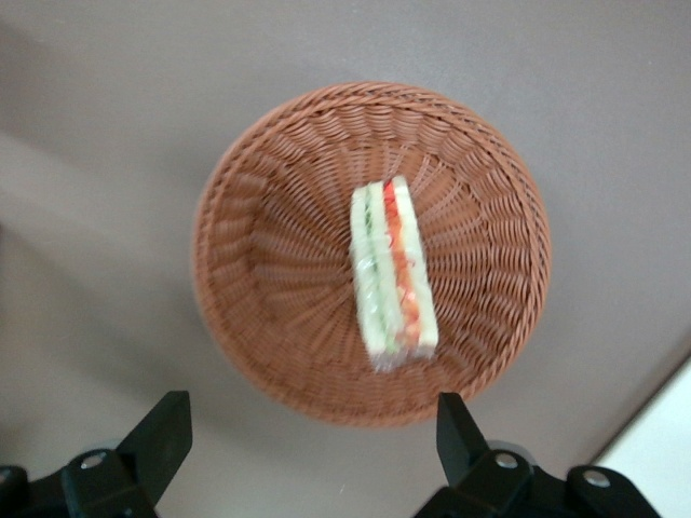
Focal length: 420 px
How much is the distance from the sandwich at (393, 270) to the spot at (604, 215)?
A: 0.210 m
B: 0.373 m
A: 0.210 m
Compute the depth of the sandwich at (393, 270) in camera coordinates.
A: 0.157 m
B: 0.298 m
B: 0.298 m
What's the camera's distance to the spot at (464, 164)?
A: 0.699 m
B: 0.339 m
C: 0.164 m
B: 0.339 m
